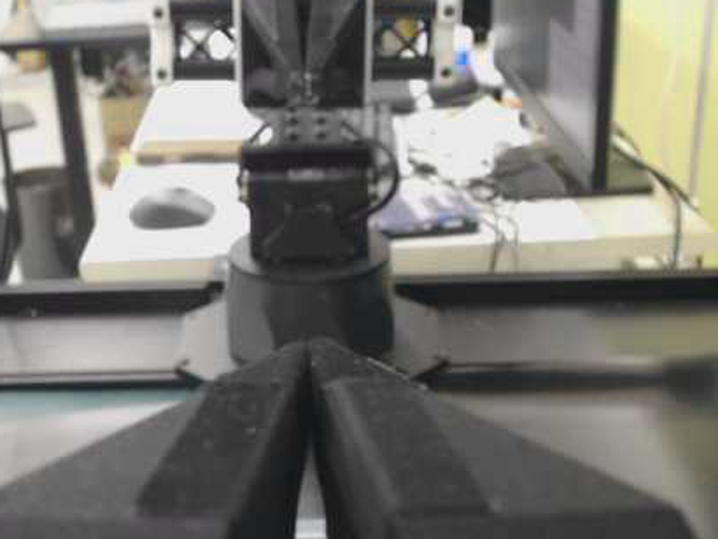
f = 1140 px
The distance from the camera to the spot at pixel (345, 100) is 57.2 cm.
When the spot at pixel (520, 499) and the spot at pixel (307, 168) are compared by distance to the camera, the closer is the spot at pixel (520, 499).
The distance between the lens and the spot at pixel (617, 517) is 8.4 cm.
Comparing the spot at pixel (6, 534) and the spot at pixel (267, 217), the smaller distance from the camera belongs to the spot at pixel (6, 534).
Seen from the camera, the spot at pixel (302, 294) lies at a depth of 67.4 cm.
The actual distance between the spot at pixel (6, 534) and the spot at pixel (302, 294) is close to 59.6 cm.
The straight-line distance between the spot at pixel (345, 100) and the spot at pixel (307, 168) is 9.2 cm.
